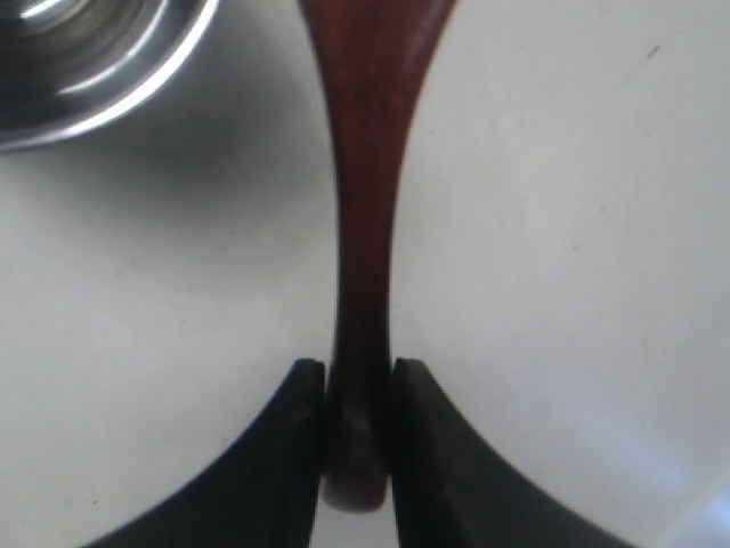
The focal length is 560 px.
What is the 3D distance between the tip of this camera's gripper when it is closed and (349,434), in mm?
15

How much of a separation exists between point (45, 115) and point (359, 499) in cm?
8.6

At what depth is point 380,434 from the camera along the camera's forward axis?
107 mm

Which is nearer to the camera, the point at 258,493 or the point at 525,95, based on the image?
the point at 258,493

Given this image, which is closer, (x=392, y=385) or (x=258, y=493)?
(x=258, y=493)

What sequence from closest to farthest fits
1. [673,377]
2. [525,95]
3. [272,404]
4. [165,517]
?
[165,517]
[272,404]
[525,95]
[673,377]

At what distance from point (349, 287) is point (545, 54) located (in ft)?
0.510

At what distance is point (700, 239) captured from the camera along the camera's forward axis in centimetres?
32.4

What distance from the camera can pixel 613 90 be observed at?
0.237m

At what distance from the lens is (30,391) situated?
0.542ft

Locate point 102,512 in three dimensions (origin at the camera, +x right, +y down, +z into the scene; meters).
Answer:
(-0.090, 0.090, 0.195)

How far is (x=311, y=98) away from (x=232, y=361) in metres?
0.093

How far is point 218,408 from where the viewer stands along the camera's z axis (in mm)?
202

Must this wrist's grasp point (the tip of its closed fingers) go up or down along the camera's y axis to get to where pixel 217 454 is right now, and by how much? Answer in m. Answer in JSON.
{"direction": "down", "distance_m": 0.044}

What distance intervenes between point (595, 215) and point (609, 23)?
0.086 meters

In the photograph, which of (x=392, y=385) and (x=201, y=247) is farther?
(x=201, y=247)

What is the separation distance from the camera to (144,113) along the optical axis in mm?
150

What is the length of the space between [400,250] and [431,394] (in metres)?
0.117

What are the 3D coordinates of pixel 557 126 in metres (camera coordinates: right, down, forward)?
(0.078, -0.050, 0.228)

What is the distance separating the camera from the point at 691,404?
1.358 feet

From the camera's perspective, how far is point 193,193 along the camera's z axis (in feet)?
0.542

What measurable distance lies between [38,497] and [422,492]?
0.158 m

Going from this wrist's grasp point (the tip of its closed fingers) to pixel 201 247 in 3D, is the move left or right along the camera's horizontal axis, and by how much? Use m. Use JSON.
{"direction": "left", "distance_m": 0.049}

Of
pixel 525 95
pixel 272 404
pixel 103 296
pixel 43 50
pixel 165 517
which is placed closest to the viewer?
pixel 165 517

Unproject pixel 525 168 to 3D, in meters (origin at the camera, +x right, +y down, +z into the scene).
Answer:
(0.066, -0.033, 0.229)

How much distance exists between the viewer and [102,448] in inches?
7.27

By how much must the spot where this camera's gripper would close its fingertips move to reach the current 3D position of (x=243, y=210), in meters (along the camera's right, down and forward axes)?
(-0.037, -0.044, 0.055)
